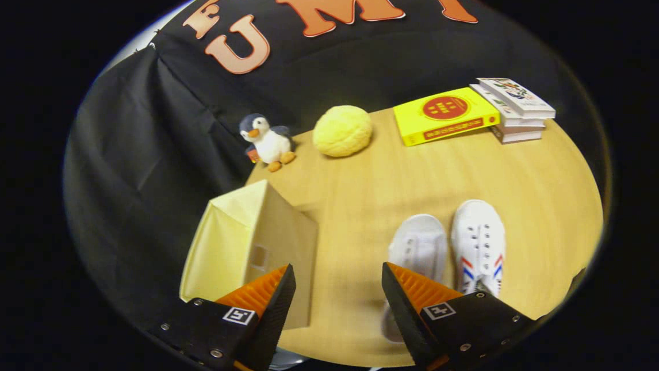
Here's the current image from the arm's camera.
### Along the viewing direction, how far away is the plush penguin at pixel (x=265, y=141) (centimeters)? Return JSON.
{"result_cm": 55.9}

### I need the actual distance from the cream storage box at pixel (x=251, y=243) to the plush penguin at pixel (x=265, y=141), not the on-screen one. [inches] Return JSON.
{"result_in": 17.4}

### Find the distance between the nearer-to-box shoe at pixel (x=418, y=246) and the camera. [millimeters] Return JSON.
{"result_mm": 247}

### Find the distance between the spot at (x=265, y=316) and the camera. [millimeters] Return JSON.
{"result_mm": 70}

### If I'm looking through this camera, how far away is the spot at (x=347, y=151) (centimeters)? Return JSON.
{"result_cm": 46.5}

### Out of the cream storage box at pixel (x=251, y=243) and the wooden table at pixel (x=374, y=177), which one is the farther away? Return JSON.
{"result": "wooden table"}

